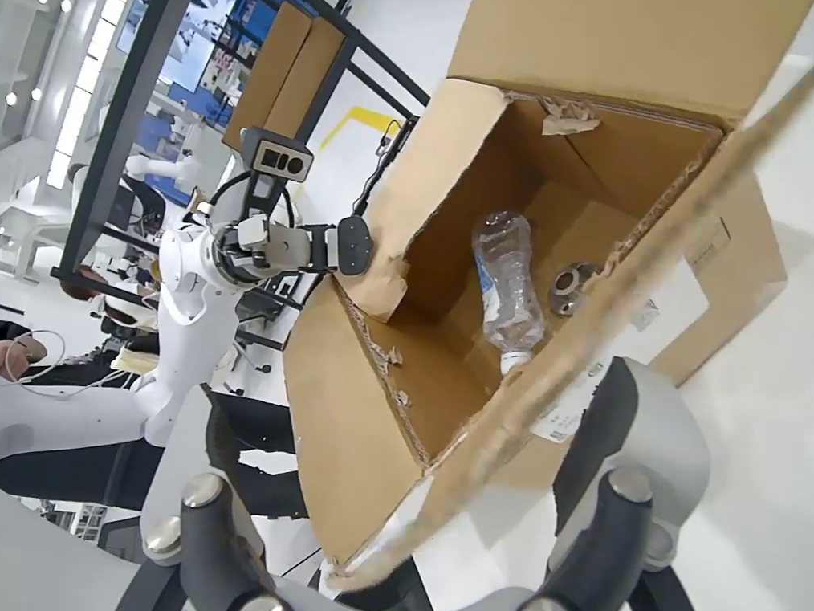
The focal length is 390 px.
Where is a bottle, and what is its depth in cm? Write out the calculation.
Pixel: (512, 323)
Edge pixels: (483, 296), (533, 288)
Size in the image = √((533 - 483)² + (296 - 288)²) = 51 px
Real size ≈ 5.2 cm
Depth = focal length × real size / size in the image = 390 × 5.2 / 51 = 39.8 cm
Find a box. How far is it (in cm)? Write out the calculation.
Pixel: (298, 52)
Edge pixels: (251, 70), (312, 100)
Size in the image = √((312 - 251)² + (100 - 70)²) = 68 px
Real size ≈ 13.4 cm
Depth = focal length × real size / size in the image = 390 × 13.4 / 68 = 76.9 cm
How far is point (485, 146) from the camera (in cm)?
41.5
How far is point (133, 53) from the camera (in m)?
0.66
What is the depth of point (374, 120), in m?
2.28
